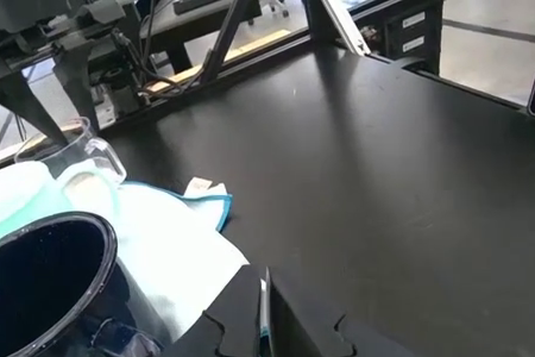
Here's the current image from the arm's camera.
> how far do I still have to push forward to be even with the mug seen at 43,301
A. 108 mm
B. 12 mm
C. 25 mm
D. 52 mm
A
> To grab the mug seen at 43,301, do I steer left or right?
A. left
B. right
A
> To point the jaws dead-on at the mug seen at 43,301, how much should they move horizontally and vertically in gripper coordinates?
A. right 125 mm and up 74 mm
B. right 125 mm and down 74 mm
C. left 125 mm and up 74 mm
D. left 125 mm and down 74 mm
D
